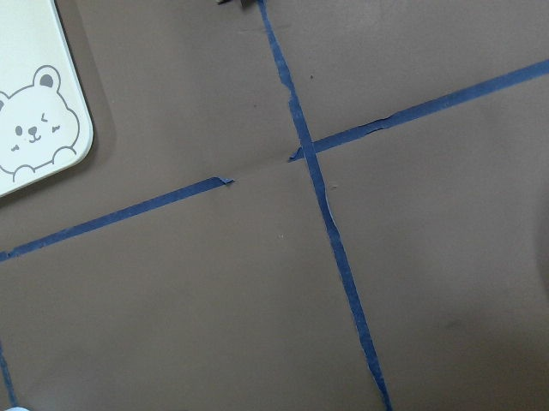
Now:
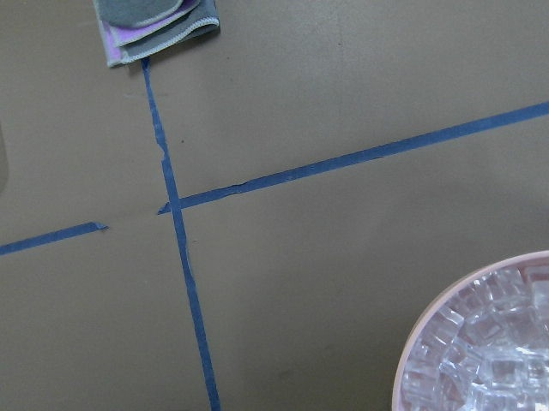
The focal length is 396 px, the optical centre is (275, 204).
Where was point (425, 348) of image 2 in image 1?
out of view
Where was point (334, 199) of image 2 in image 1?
[503, 124]
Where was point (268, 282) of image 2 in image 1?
[426, 225]
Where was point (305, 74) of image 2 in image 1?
out of view
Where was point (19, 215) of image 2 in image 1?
[133, 177]
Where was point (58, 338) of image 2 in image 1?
[190, 302]
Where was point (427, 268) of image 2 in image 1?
out of view
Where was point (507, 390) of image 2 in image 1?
out of view
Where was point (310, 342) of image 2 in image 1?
[482, 289]
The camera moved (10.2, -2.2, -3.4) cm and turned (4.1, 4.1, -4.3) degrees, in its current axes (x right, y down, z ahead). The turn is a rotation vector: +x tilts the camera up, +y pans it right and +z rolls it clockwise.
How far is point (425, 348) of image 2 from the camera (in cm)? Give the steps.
Match in image 1: out of view, so can't triangulate
Depth by eye ~ 27.9 cm
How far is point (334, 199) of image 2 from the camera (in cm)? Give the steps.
Match in image 1: (503, 124)
Lens distortion: small
Without the rotation = (503, 124) rotated by (-4.1, -4.1, 4.3) degrees = (469, 171)
Disparity in x = 469 - 334 = 135 px
Pixels from centre = 469 - 275 = 194 px
Depth = (focal length * move right - pixels from centre * move ahead) / disparity = (396 * 10.2 - 194 * (-3.4)) / 135 = (4039.2 - (-659.6)) / 135 = 4698.8 / 135 = 34.8 cm
